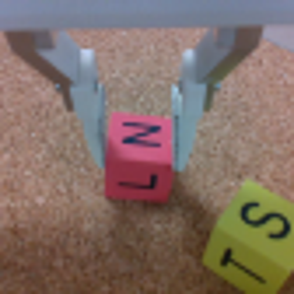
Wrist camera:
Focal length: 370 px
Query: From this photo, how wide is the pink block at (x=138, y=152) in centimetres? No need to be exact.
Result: 3
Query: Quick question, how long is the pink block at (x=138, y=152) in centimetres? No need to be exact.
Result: 4
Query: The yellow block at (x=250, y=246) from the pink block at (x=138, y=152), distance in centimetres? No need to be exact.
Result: 7
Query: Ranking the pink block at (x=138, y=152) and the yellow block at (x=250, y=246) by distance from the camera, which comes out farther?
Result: pink block
